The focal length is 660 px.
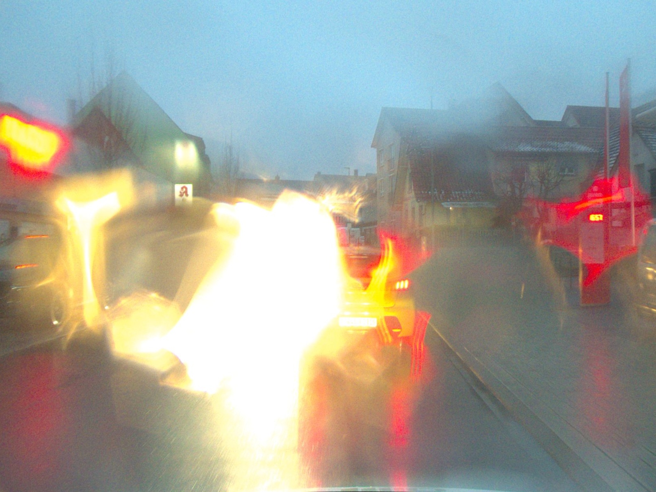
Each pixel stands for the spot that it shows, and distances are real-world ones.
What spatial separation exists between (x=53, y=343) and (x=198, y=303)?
14.1 metres

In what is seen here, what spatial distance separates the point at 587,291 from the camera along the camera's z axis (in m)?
14.6

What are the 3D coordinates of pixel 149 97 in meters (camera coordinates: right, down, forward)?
(-13.48, -10.71, 50.72)

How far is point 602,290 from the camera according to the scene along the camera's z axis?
562 inches

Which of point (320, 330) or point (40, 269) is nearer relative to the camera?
point (320, 330)

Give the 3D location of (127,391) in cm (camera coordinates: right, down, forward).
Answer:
(-202, 140, 680)

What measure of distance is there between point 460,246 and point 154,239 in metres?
15.9

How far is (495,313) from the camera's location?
43.4 feet

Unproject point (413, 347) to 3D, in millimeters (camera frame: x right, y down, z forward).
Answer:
(1137, 1275, 8737)

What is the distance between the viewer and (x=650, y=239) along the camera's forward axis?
10.7 metres

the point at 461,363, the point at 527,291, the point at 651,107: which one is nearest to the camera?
the point at 461,363

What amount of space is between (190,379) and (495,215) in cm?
3716

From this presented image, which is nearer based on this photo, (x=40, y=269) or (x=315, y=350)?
(x=315, y=350)

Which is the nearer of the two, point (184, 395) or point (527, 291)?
point (184, 395)

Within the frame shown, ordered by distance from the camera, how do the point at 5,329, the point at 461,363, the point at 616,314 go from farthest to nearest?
the point at 616,314, the point at 5,329, the point at 461,363

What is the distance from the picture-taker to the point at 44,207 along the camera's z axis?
21411 mm

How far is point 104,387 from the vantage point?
7.12 m

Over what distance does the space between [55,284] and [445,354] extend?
7205 mm

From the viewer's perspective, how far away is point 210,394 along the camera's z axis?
6688mm

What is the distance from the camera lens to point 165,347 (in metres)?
9.68

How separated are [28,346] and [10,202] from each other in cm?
1011

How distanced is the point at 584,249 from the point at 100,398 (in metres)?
11.4

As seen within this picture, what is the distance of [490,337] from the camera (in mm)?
10362
